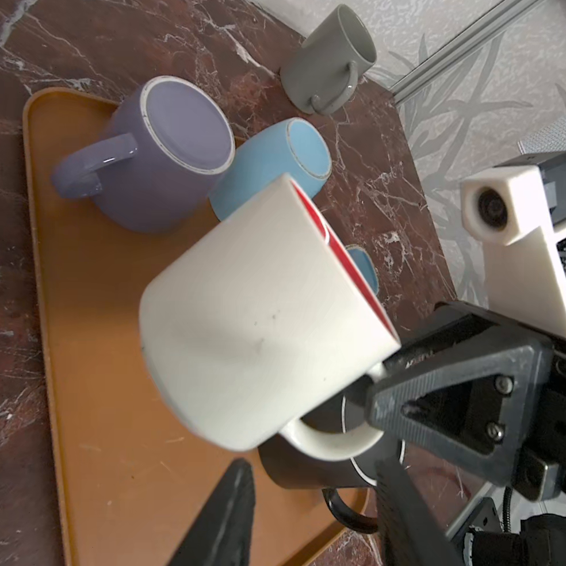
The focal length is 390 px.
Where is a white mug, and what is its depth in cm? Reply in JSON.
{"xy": [265, 322], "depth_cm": 13.1}
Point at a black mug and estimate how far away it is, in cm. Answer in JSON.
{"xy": [295, 471], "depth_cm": 31.1}
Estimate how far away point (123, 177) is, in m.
0.270
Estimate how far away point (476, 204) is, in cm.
19.3
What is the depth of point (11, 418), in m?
0.224
